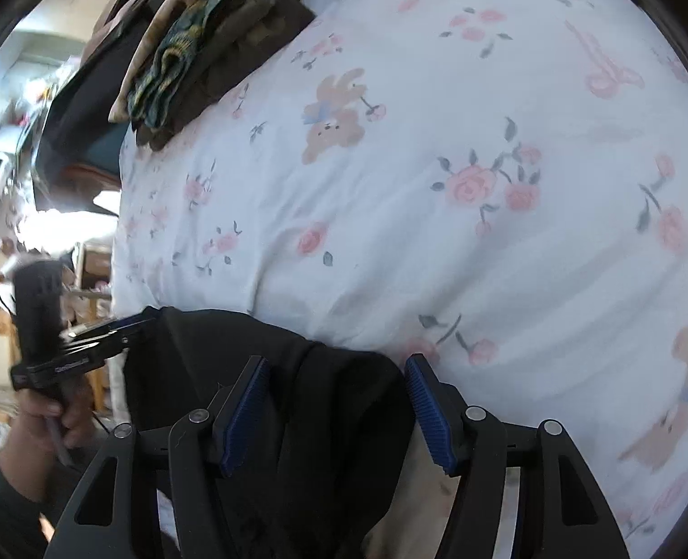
Which is the more distant of the surface at x=474, y=308 and the surface at x=262, y=163?
the surface at x=262, y=163

Is the surface at x=142, y=476 less than 0.03 m away from where the picture was taken? Return a boolean.
false

How far is the surface at x=312, y=287 from me, looking through this camera?
0.146 m

Camera distance of the surface at x=360, y=67?
0.150 m

Camera-to-surface at x=359, y=363 range?
0.116 m

Depth estimate for the surface at x=144, y=122, please.
0.252 m

What's the spatial distance between the surface at x=262, y=163 and the surface at x=359, y=363?
0.151 m

